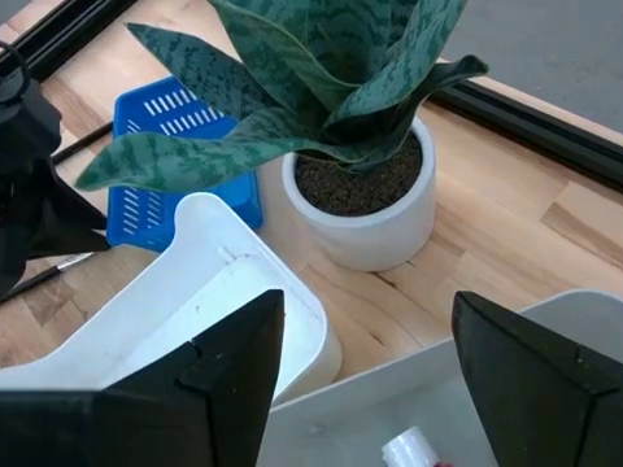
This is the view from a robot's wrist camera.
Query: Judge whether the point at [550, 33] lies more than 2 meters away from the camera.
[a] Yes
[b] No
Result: [b]
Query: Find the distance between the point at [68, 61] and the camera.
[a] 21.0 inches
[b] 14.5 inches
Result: [a]
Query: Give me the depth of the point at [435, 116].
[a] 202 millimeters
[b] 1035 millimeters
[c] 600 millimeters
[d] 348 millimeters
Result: [d]
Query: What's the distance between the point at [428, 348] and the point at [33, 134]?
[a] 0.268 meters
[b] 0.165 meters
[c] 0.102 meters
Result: [a]
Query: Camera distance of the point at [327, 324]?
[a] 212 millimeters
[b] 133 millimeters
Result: [a]
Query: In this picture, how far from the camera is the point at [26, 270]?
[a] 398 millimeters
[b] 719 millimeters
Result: [a]
